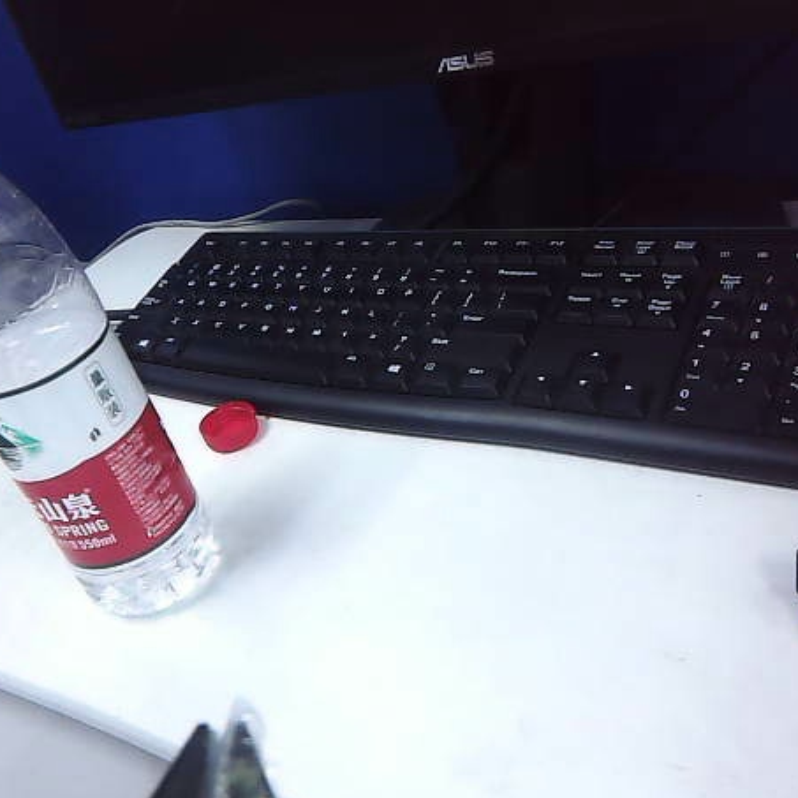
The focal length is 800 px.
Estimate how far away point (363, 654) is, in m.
0.311
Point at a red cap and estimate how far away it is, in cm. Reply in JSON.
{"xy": [231, 427], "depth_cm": 44.6}
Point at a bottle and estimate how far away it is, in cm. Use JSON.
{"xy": [4, 309], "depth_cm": 26.9}
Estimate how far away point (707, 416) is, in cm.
33.0
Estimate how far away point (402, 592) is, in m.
0.329
